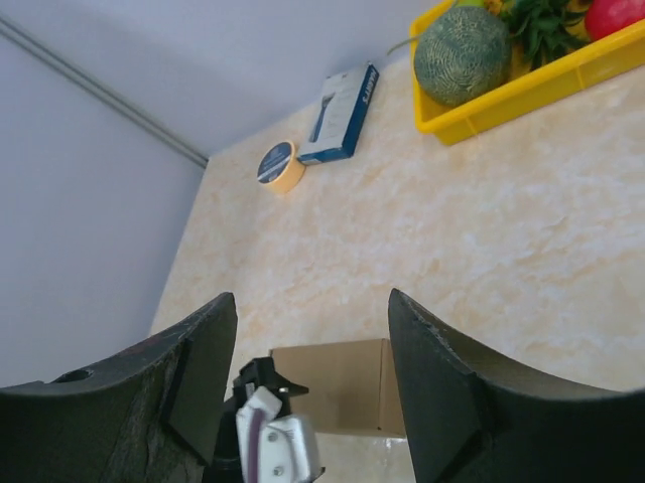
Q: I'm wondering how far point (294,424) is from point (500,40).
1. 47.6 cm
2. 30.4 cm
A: 1.
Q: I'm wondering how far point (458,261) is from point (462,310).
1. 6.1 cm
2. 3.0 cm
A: 1.
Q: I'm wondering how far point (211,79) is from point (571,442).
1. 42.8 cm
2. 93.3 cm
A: 2.
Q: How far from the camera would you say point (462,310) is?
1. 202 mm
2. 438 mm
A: 2.
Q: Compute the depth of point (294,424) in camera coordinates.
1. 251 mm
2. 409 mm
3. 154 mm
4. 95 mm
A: 1.
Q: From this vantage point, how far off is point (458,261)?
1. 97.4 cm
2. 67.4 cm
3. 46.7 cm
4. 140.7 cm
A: 3.
